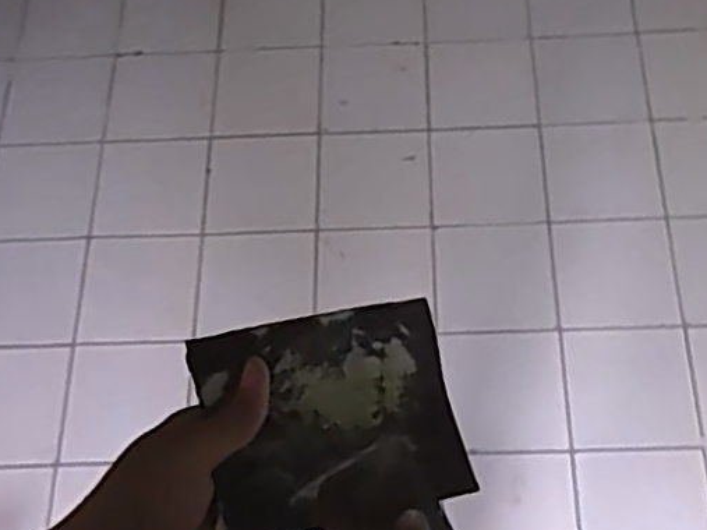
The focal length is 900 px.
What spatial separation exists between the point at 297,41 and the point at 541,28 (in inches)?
20.08

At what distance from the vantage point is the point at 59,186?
5.907 feet

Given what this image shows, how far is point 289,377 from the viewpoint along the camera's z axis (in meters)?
0.482

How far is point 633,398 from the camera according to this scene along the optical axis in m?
1.502

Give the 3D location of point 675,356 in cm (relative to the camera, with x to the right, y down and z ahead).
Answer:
(55.3, 15.7, 152.7)

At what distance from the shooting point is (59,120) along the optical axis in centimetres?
186.6

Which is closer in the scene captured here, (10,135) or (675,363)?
(675,363)

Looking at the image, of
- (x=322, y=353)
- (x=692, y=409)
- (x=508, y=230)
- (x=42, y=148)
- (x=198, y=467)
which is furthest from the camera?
(x=42, y=148)

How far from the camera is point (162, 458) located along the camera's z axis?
17.47 inches

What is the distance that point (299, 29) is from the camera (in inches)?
75.26

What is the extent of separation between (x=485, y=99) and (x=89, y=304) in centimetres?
85.7

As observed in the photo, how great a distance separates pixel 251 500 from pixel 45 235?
141.6cm

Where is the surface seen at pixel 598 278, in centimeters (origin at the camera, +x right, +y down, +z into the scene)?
(44.3, 2.4, 161.3)

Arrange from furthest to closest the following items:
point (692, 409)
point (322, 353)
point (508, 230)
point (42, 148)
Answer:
point (42, 148) > point (508, 230) > point (692, 409) > point (322, 353)

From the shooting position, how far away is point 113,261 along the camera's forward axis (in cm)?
171.2

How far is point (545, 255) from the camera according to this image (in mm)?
1648

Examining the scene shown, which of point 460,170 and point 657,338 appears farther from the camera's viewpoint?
point 460,170

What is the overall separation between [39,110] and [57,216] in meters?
0.270

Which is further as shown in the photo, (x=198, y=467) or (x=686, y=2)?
(x=686, y=2)

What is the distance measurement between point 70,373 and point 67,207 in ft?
1.131

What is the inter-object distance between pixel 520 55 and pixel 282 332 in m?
1.486

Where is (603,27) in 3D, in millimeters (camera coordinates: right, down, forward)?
(518, -493, 1865)

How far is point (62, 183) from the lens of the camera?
1.801m
